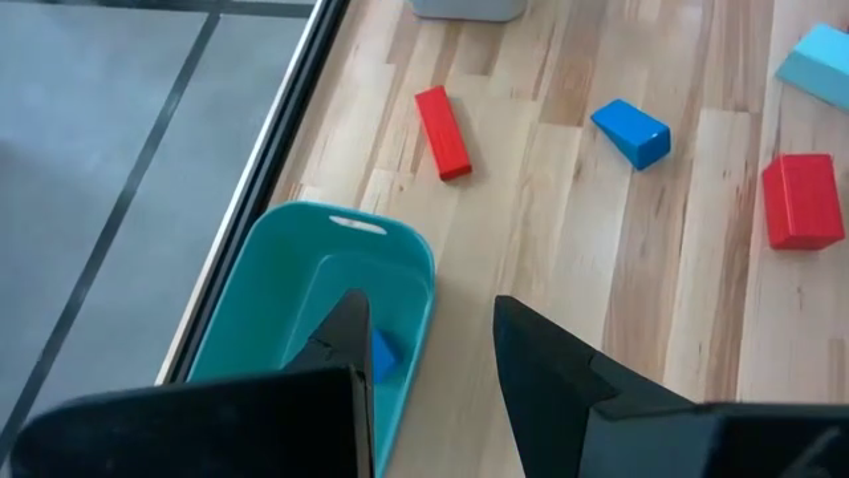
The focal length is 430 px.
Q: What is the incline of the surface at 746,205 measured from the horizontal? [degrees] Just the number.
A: 0
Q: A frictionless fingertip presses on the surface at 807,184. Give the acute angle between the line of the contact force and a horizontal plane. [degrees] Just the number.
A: 90
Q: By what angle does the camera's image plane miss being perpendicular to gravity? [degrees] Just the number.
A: 24
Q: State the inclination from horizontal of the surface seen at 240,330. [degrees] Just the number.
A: 81
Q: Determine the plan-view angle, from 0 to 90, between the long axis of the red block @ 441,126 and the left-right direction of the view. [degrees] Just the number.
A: 76
